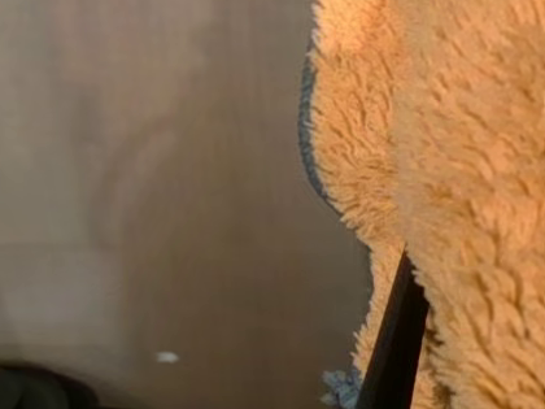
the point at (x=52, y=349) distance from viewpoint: 56.0 centimeters
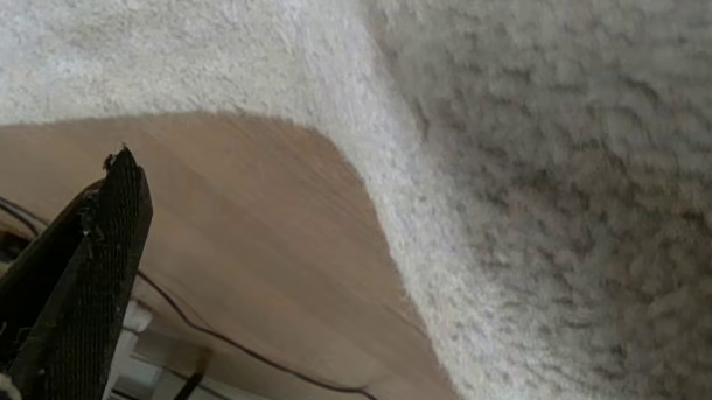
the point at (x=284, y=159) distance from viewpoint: 46.0 centimeters
